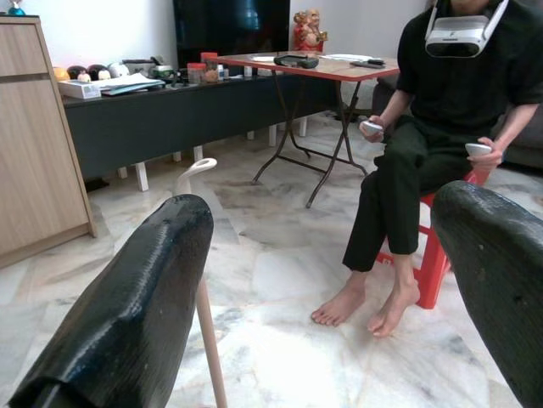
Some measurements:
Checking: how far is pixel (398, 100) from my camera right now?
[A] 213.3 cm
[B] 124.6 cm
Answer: B
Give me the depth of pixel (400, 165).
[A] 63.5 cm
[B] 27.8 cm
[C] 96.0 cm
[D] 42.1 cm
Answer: C
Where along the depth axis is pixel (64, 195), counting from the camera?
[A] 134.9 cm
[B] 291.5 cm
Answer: A
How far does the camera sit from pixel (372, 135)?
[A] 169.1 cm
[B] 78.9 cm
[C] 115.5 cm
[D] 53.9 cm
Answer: C
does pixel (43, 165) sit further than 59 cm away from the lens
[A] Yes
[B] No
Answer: A
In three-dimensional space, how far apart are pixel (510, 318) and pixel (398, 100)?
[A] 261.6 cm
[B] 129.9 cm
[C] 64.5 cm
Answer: B
